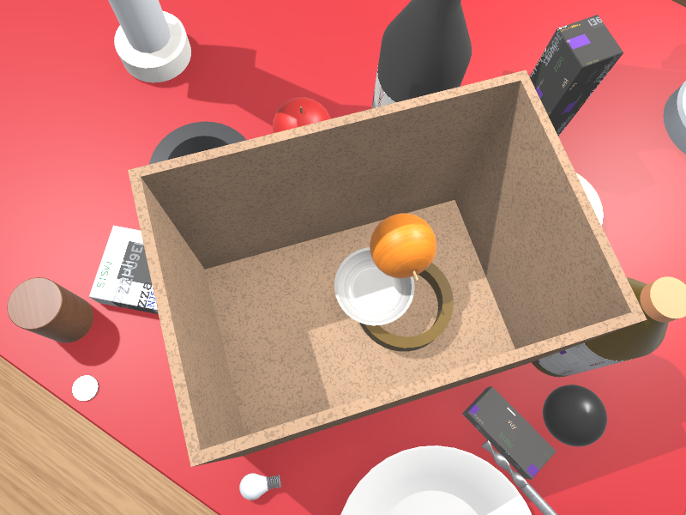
Query: Measure the straight-line distance from the coin at (85, 388) to the spot at (289, 324). Roughly is fine.
Result: 21 centimetres
Query: What is the distance between the camera and the bowl at (370, 290)? Roughly is fine.
Result: 55 centimetres
Query: Depth-wise, which is further back, the box at (509, 433) or the spot at (261, 52)?
Result: the spot at (261, 52)
Query: Could you check if the spot at (478, 219) is closer to the camera than 100 centimetres?
Result: yes
Query: For the log: distance between the bowl at (370, 290) and the spot at (261, 52)? Roughly is fine.
Result: 33 centimetres
Query: Estimate the camera's range to the coin at (85, 388). Roughly is fine.
Result: 54 centimetres
